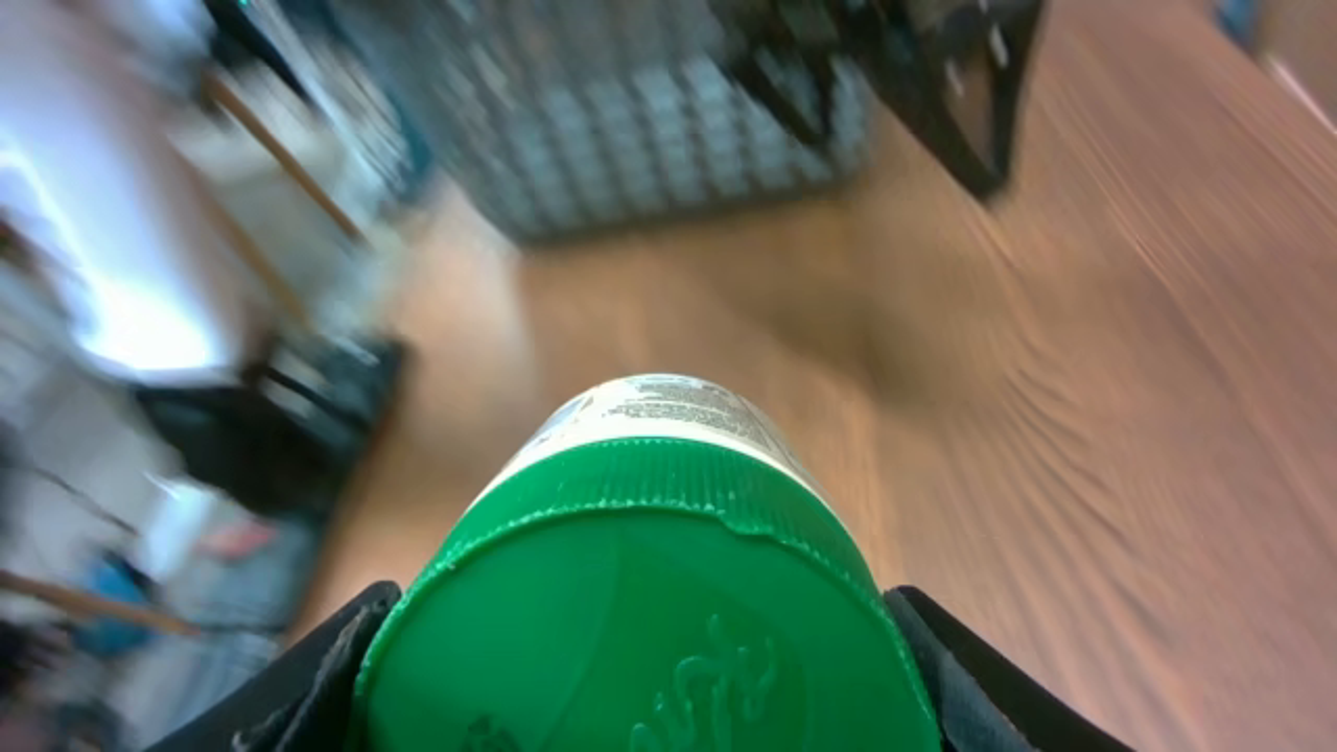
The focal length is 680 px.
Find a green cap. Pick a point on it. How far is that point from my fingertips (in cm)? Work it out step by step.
Where the fingertips would meet: at (661, 622), depth ≈ 9.5 cm
Green cap: at (638, 615), depth ≈ 7.1 cm
Forward = object depth - fingertip depth = 7.1 - 9.5 = -2.4 cm
Right of the fingertips ≈ -0.2 cm
Down from the fingertips ≈ -1.0 cm
Straight-line distance = √(forward² + right² + down²) = √((-2.4)² + (-0.2)² + (-1.0)²) = 2.6 cm
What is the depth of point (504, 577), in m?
0.071
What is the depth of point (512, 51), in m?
0.478
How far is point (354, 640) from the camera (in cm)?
7.5
